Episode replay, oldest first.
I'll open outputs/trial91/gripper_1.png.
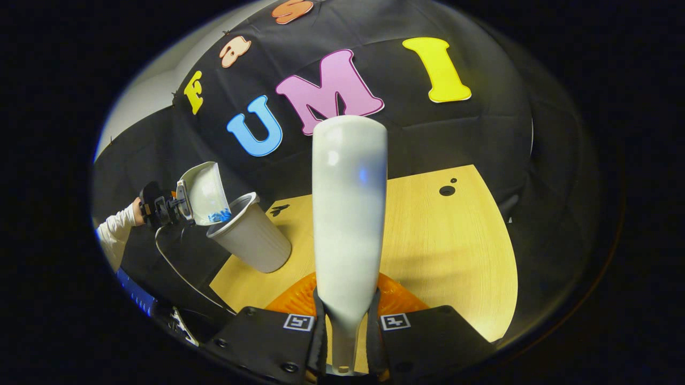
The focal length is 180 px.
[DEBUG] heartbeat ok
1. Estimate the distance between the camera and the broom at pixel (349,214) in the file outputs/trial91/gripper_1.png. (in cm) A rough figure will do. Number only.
8
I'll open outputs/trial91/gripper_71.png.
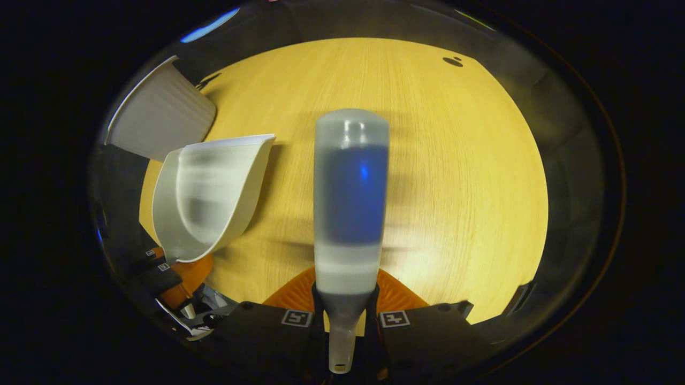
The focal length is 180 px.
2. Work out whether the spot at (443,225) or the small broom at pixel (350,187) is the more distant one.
spot at (443,225)
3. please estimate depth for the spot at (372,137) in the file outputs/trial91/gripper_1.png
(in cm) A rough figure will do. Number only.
8
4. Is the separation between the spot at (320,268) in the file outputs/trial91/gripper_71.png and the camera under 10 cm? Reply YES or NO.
YES
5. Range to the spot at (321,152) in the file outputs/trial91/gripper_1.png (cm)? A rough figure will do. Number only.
8
